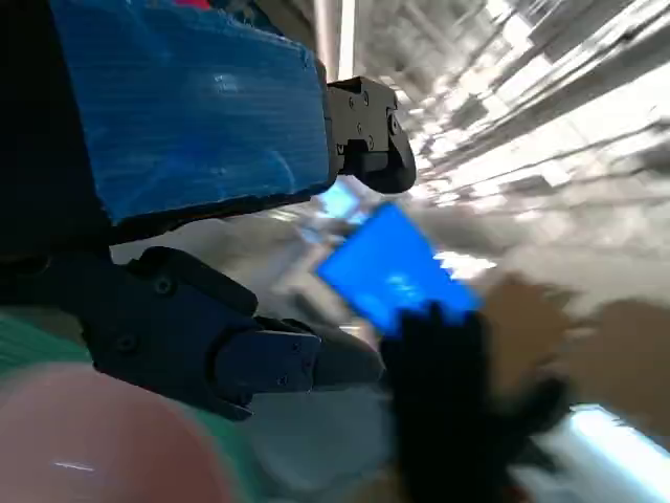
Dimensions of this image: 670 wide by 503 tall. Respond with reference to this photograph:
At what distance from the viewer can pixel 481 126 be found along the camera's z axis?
14.429 feet

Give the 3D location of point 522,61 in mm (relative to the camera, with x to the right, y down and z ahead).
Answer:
(1559, -1588, 3352)

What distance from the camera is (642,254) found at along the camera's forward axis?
141.98 inches

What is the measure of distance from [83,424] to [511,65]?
401.2 cm

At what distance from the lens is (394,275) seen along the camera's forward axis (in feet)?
4.654

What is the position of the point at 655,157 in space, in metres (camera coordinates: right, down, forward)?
(2.386, -0.714, 3.010)

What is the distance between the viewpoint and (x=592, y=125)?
326.4cm

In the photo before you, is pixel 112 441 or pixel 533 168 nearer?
pixel 112 441

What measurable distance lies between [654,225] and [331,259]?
340.4cm

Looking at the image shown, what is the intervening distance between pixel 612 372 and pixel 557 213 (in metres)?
2.061

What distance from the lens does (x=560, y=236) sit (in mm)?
4273

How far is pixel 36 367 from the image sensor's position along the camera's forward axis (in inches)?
15.20

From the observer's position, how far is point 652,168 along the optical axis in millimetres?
3088

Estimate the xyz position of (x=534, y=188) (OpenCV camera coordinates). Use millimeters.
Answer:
(2167, -713, 4409)

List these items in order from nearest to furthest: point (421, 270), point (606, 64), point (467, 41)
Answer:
point (421, 270) → point (606, 64) → point (467, 41)

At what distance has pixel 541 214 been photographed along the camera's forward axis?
4.581m

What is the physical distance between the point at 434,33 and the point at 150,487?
4.447 meters

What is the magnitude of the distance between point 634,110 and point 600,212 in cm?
119.6

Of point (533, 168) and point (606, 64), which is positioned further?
point (533, 168)

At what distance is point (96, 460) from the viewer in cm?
31.7

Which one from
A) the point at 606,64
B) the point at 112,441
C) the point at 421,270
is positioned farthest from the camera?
the point at 606,64

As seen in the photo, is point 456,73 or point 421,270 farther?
point 456,73

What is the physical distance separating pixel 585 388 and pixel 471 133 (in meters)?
2.887
